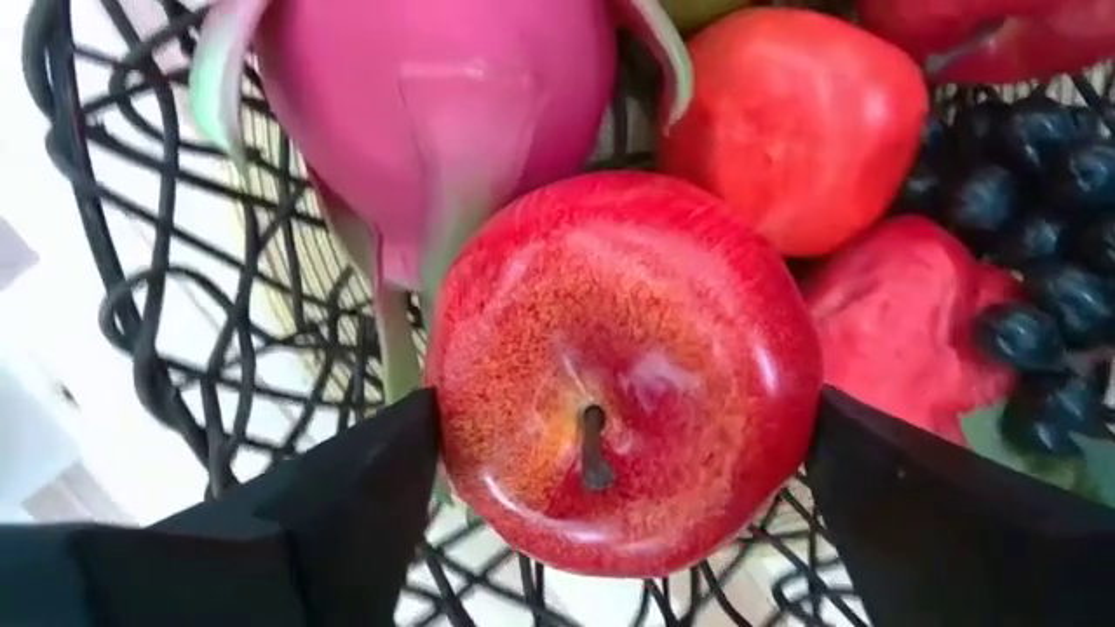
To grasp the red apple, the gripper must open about seven centimetres.
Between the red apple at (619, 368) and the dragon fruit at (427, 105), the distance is six centimetres.
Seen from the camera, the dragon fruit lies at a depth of eleven centimetres.
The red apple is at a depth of nine centimetres.
